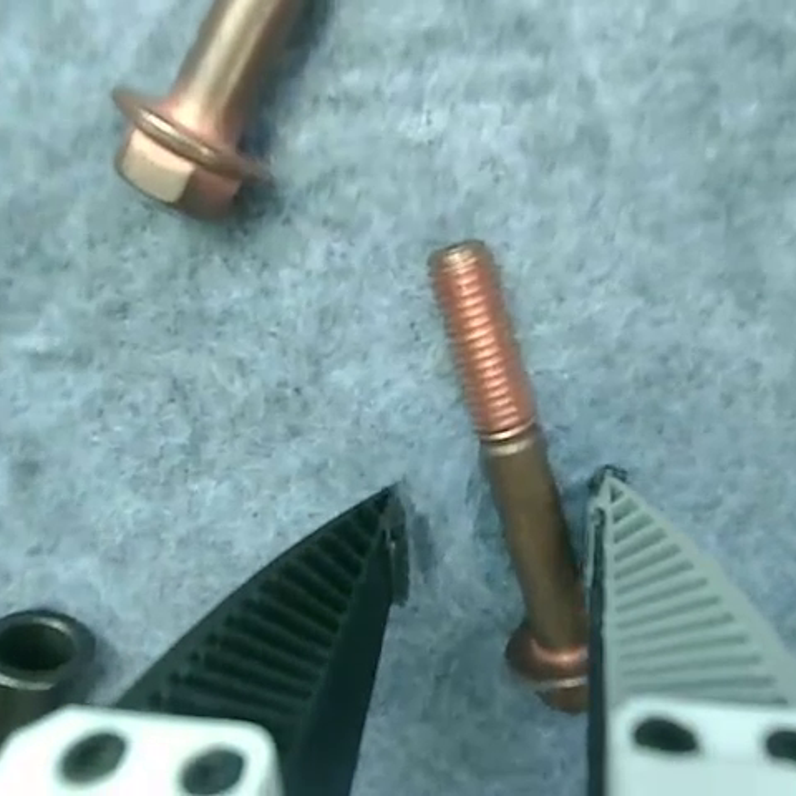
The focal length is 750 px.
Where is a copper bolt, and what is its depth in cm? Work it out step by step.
Position in the image: (546, 650)
Edges: (468, 241), (561, 708)
Size in pixels = √((561 - 468)² + (708 - 241)²) = 476 px
Actual size ≈ 7.5 cm
Depth = focal length × actual size / size in pixels = 750 × 7.5 / 476 = 11.8 cm
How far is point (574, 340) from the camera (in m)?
0.112
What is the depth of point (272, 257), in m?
0.109
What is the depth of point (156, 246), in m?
0.109
